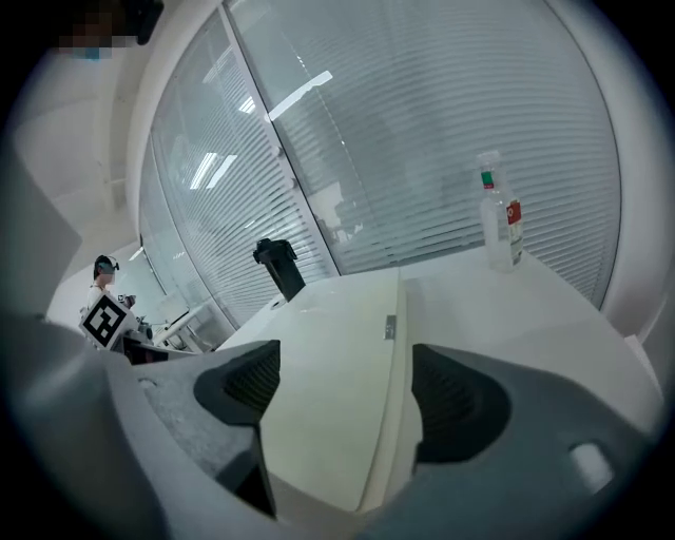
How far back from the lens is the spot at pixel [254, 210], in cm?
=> The spot at pixel [254, 210] sits about 52.9 centimeters away.
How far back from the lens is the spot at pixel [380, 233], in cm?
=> The spot at pixel [380, 233] sits about 41.4 centimeters away.
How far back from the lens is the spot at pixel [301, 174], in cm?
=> The spot at pixel [301, 174] sits about 41.0 centimeters away.
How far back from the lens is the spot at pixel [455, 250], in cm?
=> The spot at pixel [455, 250] sits about 35.9 centimeters away.
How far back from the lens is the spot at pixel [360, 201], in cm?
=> The spot at pixel [360, 201] sits about 39.5 centimeters away.
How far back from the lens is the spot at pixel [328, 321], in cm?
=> The spot at pixel [328, 321] sits about 17.2 centimeters away.
